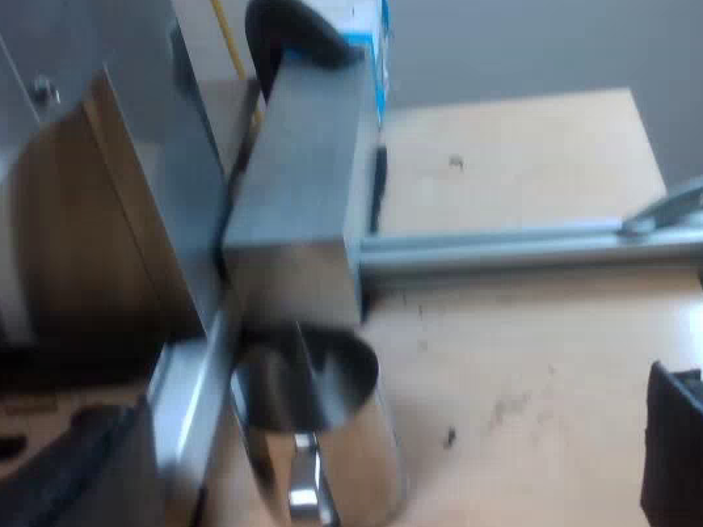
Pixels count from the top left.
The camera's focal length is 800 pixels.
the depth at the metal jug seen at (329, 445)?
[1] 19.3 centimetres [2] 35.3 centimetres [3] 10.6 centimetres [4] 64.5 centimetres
[2] 35.3 centimetres

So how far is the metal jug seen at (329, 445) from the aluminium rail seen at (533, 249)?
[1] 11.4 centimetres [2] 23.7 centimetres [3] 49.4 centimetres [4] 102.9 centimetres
[2] 23.7 centimetres

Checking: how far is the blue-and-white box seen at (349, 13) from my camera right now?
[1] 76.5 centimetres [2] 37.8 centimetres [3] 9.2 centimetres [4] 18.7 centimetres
[1] 76.5 centimetres

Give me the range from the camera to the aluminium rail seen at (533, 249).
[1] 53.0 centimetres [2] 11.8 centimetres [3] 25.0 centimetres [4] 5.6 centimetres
[1] 53.0 centimetres

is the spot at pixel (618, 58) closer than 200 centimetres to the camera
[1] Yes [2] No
[1] Yes

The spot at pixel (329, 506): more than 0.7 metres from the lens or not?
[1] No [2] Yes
[1] No

